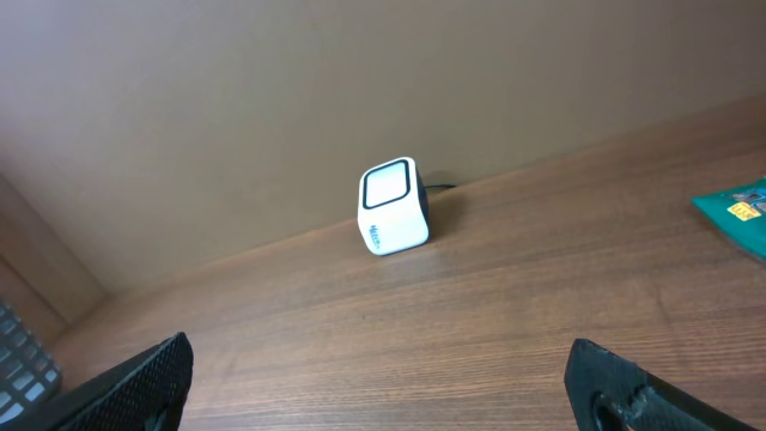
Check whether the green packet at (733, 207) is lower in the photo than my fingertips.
No.
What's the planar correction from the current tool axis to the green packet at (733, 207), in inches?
11.6 inches to the right, then 2.3 inches down.
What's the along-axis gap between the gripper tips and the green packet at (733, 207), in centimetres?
22.6 centimetres.
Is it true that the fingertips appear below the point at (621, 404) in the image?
No.
